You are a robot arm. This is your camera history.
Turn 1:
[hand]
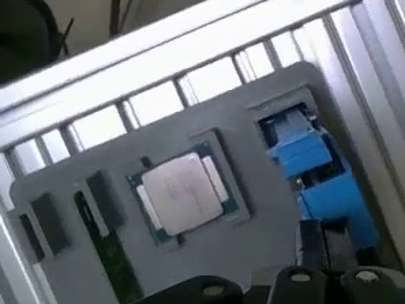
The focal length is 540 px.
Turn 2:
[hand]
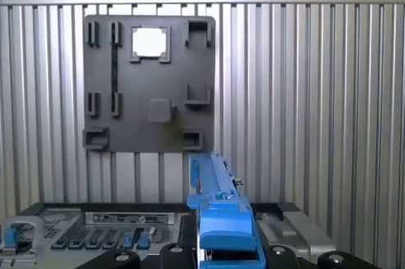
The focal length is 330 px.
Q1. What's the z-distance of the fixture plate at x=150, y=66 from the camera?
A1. about 0.52 m

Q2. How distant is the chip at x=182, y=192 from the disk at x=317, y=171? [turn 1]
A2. about 0.15 m

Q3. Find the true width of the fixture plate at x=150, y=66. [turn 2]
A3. about 0.21 m

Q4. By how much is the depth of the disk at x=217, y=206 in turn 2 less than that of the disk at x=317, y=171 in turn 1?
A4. 0.06 m

